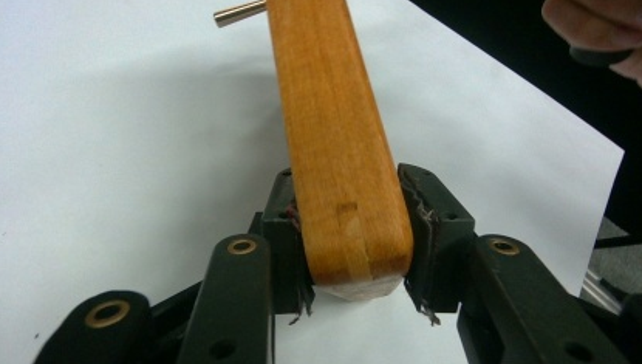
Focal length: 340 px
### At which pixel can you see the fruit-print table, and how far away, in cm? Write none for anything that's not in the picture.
none

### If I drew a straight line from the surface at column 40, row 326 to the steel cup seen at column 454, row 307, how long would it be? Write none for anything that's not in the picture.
none

### What's the range from the camera to the orange wood bar seen at column 334, row 113? Write none for anything that's not in the picture.
about 8.5 cm

